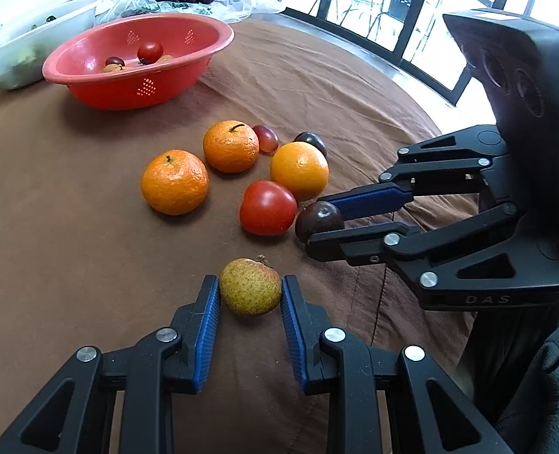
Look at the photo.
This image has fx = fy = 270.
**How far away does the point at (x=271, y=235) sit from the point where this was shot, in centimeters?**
15.7 cm

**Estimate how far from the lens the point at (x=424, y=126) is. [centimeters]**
29.7 cm

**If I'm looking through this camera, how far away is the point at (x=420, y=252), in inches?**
4.0 in

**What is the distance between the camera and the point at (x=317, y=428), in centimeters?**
11.1 cm

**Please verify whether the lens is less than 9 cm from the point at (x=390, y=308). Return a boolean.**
false

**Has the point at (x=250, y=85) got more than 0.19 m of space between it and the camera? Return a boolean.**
true

